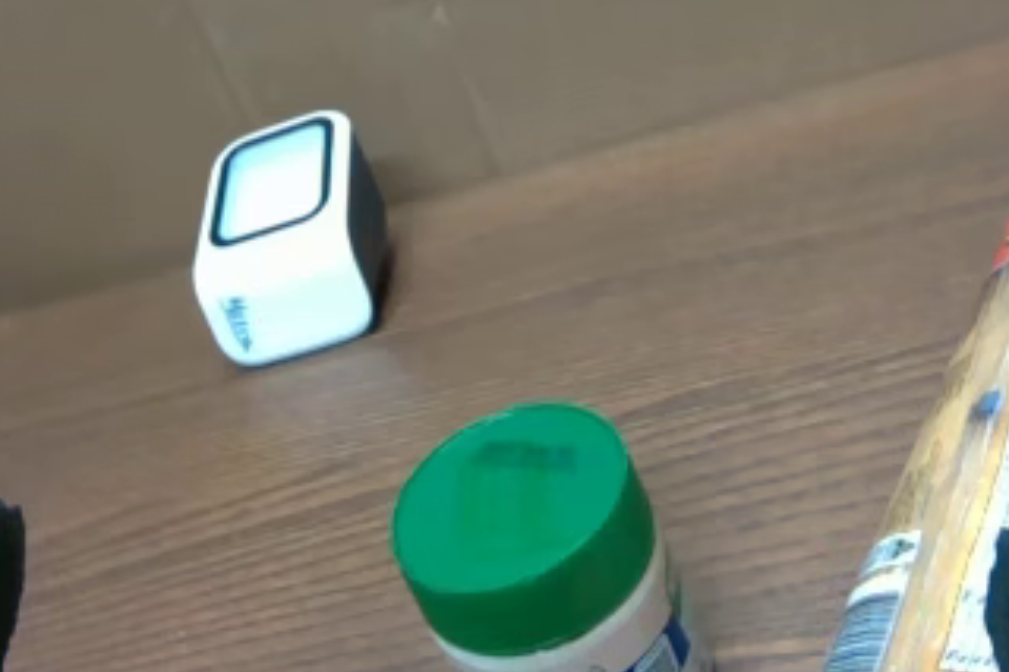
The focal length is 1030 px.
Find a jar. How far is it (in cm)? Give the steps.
Location: (531, 550)
Edge pixels: (439, 645), (666, 550)
Span in pixels = √((666 − 439)² + (645 − 550)²) = 246 px
True span ≈ 6.1 cm
Depth = focal length × true span / span in pixels = 1030 × 6.1 / 246 = 25.5 cm
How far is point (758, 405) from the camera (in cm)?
38.2
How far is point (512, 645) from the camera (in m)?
0.24
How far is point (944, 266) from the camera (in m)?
0.41
